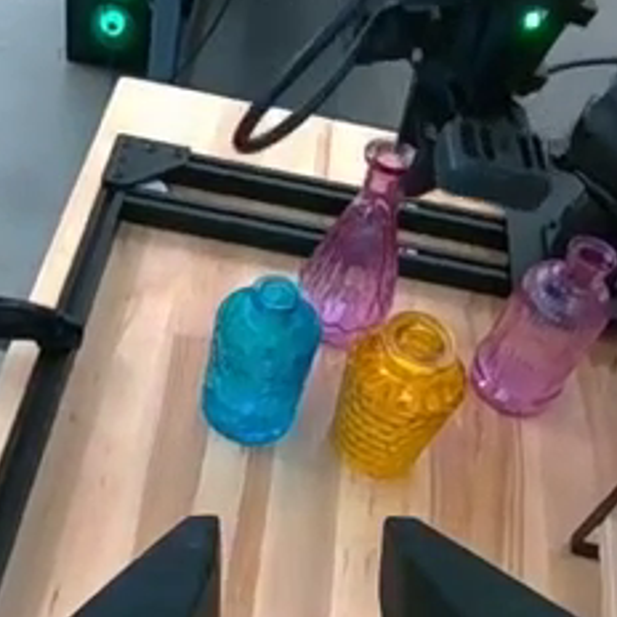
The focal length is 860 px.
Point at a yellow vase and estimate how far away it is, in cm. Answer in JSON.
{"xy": [402, 384], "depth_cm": 49.1}
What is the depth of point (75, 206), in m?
0.658
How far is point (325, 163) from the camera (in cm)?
74.5
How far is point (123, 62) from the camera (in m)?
2.284
